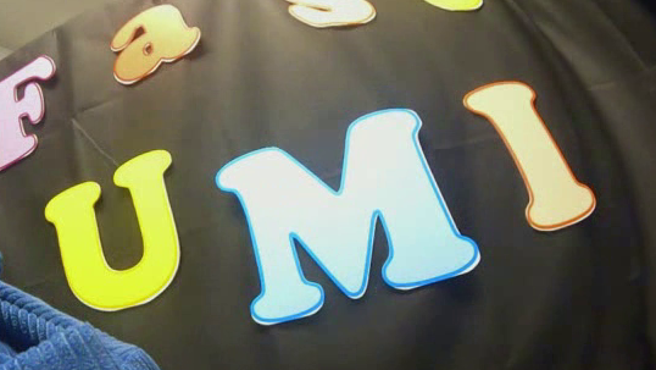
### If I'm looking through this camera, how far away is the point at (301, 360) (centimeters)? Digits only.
52.9

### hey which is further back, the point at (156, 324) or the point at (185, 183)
point at (185, 183)

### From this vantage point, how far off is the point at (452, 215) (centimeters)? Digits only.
60.7

